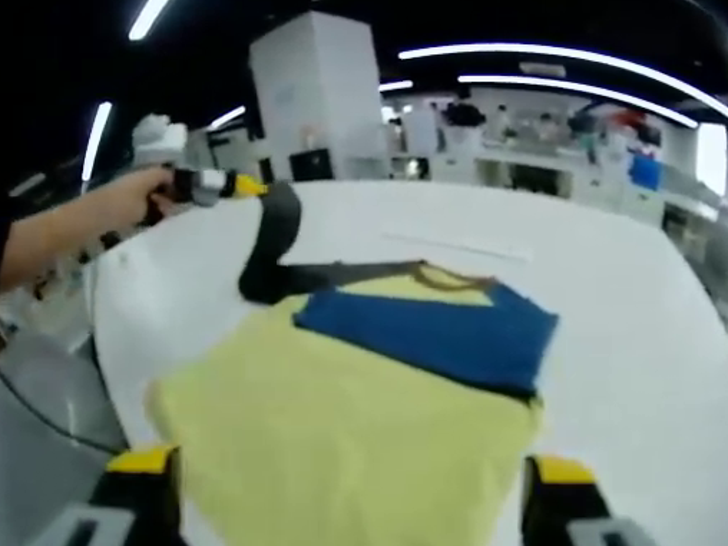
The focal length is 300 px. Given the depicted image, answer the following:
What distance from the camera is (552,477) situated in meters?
0.069

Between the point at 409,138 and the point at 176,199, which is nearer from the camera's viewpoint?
the point at 176,199

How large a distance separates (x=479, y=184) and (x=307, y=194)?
5.513ft

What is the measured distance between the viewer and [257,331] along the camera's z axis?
0.372m

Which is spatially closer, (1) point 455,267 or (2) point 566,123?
(1) point 455,267

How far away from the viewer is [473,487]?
0.163m

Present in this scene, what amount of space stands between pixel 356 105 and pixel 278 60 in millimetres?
966

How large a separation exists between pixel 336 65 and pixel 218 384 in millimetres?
3179

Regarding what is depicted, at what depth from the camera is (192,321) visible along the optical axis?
42.2 cm

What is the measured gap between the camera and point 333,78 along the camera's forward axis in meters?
2.540

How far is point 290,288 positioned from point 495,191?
83.4 centimetres

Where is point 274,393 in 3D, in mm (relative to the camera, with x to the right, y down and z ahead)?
(-88, 118, 272)

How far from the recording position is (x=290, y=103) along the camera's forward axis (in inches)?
106.31

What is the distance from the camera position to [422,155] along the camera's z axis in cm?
244.8

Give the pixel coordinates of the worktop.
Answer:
[621, 374]

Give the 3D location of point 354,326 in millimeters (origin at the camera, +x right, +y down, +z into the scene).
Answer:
(-11, 63, 357)

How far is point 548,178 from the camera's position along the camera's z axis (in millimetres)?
2720

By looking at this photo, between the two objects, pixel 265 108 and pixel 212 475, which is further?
pixel 265 108
